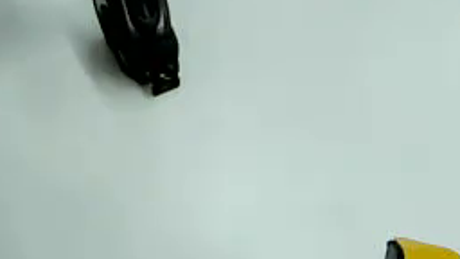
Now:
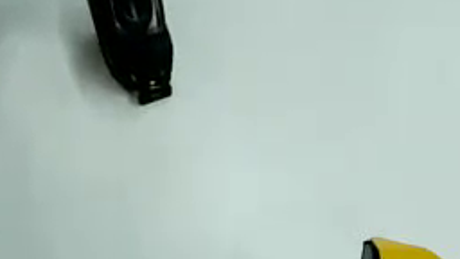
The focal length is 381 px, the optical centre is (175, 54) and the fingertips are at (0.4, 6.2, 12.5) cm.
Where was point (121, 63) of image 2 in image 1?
[133, 61]
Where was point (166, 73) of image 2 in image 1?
[174, 66]
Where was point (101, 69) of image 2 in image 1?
[111, 66]
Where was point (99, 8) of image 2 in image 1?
[111, 12]
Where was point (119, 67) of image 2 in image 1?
[131, 64]
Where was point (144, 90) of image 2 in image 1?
[157, 82]
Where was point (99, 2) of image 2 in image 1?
[112, 7]
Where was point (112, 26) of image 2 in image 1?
[125, 27]
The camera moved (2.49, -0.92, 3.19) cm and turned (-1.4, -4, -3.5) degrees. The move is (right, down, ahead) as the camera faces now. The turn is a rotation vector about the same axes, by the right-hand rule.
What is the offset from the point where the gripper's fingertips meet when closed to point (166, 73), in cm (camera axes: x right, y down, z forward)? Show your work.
In image 1: (174, 66)
Lens distortion: small
With the camera's turn undone = (174, 66) rotated by (1.4, 4, 3.5) degrees = (200, 57)
Shift in x = 200 − 166 = 34 px
Pixels from centre = 200 − 175 = 25 px
Depth = (focal length × move right − pixels from centre × move ahead) / shift = (381 × 2.49 − 25 × 3.19) / 34 = (948.69 − 79.75) / 34 = 868.94 / 34 = 25.6 cm
Right of the camera = (x − centre x) × depth / focal length = (166 − 175) × 25.6 / 381 = -0.6 cm
Down from the camera = (y − centre y) × depth / focal length = (73 − 54) × 25.6 / 381 = 1.3 cm
Offset = (right, down, depth) − fingertips = (-0.6, 1.3, 25.6) − (0.4, 6.2, 12.5) = (-1.0, -4.9, 13.1) cm
Between the fingers? no
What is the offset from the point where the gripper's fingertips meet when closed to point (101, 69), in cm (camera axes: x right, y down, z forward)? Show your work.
In image 1: (111, 66)
Lens distortion: small
With the camera's turn undone = (111, 66) rotated by (1.4, 4, 3.5) degrees = (138, 54)
Shift in x = 138 − 101 = 37 px
Pixels from centre = 138 − 175 = -37 px
Depth = (focal length × move right − pixels from centre × move ahead) / shift = (381 × 2.49 − (-37) × 3.19) / 37 = (948.69 − (-118.03)) / 37 = 1066.72 / 37 = 28.8 cm
Right of the camera = (x − centre x) × depth / focal length = (101 − 175) × 28.8 / 381 = -5.6 cm
Down from the camera = (y − centre y) × depth / focal length = (69 − 54) × 28.8 / 381 = 1.1 cm
Offset = (right, down, depth) − fingertips = (-5.6, 1.1, 28.8) − (0.4, 6.2, 12.5) = (-6.0, -5.1, 16.3) cm
Between the fingers? no
